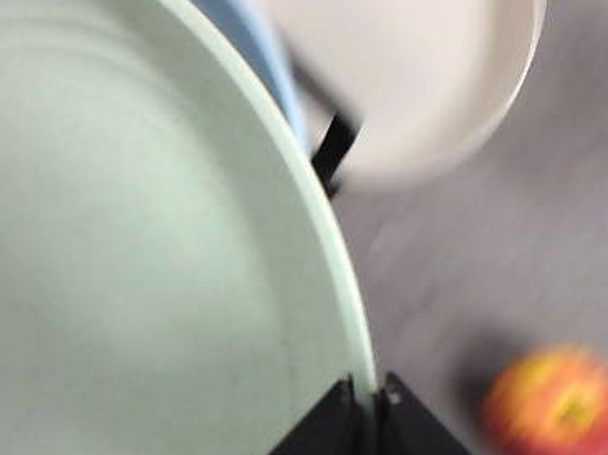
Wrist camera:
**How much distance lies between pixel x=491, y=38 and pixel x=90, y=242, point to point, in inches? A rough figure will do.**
11 inches

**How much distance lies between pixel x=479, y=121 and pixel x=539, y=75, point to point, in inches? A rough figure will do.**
6 inches

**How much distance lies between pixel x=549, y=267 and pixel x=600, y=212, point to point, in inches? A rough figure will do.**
2 inches

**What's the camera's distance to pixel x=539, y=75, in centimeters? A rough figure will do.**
About 51 centimeters.

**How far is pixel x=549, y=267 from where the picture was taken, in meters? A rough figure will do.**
Its depth is about 0.47 meters.

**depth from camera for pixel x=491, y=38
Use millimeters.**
Somewhere near 385 millimeters.

